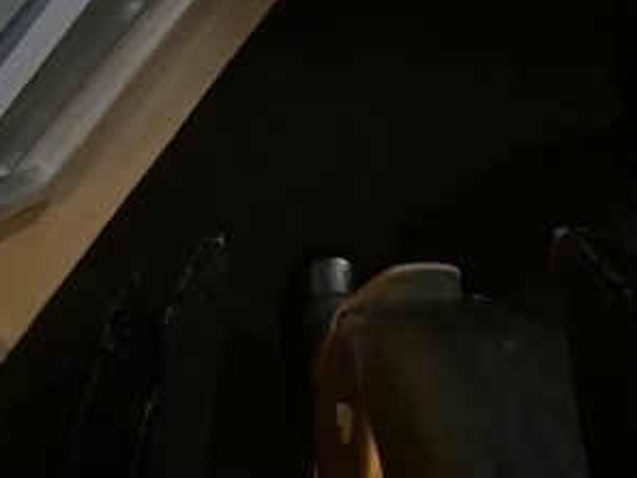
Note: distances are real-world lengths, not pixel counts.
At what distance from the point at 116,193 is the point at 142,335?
2.035 ft

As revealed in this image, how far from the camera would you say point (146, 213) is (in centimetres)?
69.7

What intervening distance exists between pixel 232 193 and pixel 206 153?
0.126ft

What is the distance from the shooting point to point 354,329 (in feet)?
1.353

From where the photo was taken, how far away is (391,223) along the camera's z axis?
72.1cm

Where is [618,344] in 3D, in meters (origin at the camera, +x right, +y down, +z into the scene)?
(0.031, 0.011, 0.089)

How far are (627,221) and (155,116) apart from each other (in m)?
0.394

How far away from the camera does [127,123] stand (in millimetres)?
681

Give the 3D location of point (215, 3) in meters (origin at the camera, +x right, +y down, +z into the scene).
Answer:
(-0.081, -0.186, 0.681)

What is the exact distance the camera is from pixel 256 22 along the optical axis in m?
0.687

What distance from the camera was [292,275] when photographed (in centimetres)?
71.9

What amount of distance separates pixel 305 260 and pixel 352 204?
0.195ft

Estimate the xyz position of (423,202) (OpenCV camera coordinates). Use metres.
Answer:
(0.087, -0.031, 0.721)

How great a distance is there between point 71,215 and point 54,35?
0.307 meters

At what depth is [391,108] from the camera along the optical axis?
71.1cm

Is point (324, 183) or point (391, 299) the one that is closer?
point (391, 299)

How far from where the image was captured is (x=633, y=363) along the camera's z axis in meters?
0.085

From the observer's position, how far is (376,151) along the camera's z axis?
71.4 centimetres

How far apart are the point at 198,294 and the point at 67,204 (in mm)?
614
